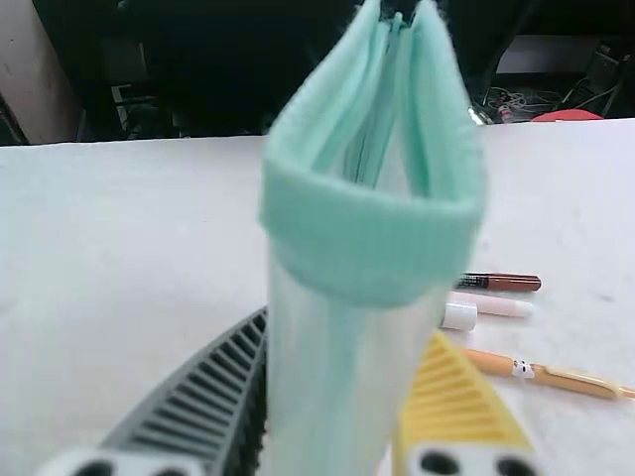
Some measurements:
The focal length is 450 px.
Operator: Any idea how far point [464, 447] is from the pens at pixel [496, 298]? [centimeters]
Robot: 24.7
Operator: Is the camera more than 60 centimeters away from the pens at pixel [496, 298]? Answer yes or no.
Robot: no
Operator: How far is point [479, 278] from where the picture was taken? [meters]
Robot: 0.322
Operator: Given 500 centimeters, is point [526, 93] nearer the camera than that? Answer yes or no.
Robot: yes
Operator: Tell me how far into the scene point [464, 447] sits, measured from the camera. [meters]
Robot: 0.083
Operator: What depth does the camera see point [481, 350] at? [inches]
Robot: 11.2
